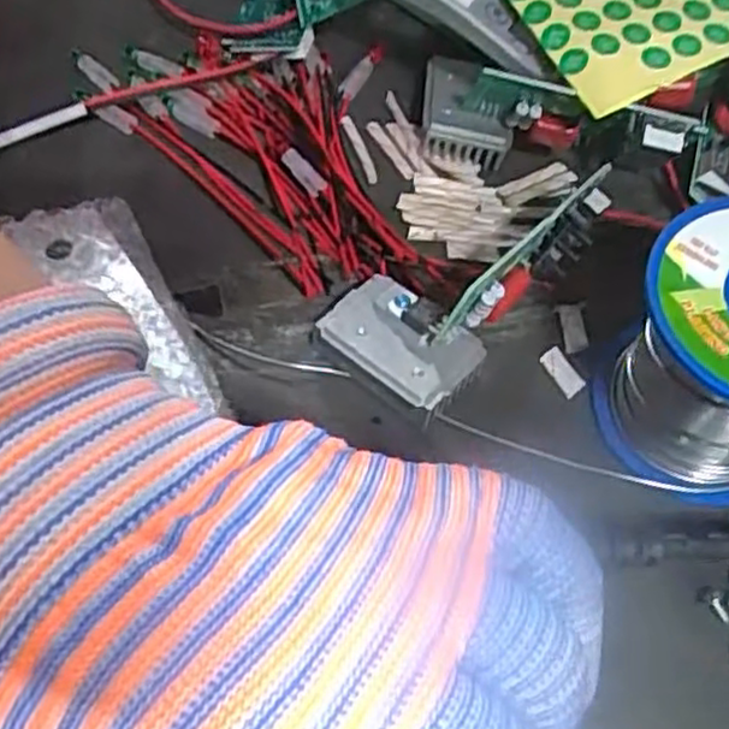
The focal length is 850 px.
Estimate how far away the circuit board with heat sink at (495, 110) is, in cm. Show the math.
Opposite edges: (427, 66), (577, 105)
Actual size: about 5.7 cm
Size in the image = sqrt((577 - 427)^2 + (105 - 66)^2) = 155 px
Depth = focal length * actual size / size in the image = 850 * 5.7 / 155 = 31.3 cm
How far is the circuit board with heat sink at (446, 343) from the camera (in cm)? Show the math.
Opposite edges: (374, 380), (608, 164)
Actual size: about 9.9 cm
Size in the image = sqrt((608 - 374)^2 + (380 - 164)^2) = 318 px
Depth = focal length * actual size / size in the image = 850 * 9.9 / 318 = 26.5 cm
